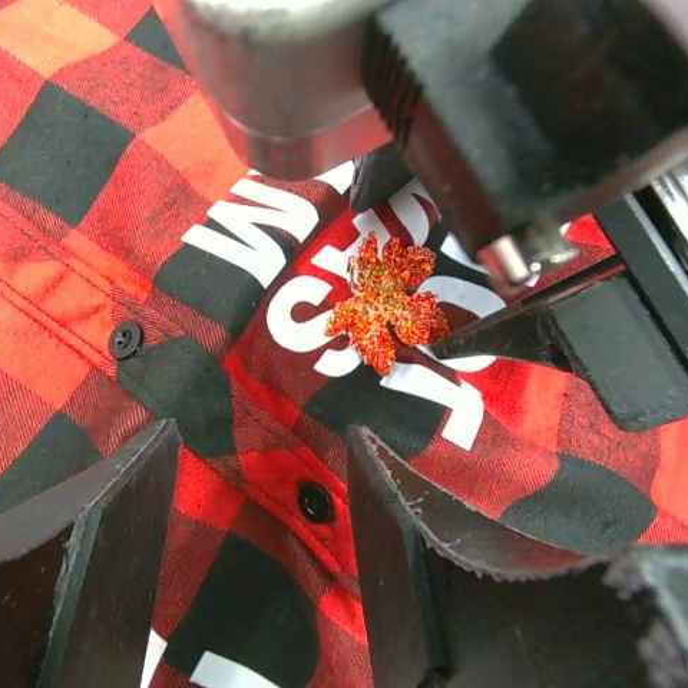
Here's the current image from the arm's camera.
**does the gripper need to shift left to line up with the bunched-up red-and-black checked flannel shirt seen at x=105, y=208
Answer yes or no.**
Yes

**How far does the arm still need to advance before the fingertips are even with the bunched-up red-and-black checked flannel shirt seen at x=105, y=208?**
Approx. 0.087 meters.

